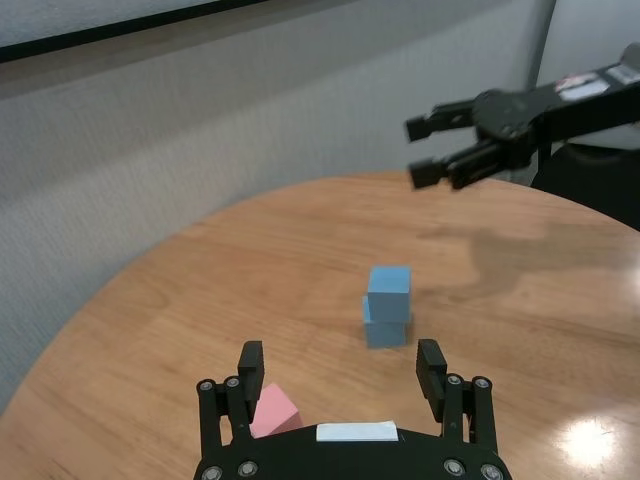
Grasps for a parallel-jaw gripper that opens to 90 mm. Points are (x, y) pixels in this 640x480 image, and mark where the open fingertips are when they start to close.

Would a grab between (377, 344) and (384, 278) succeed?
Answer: Yes

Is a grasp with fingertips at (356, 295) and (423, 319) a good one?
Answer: Yes

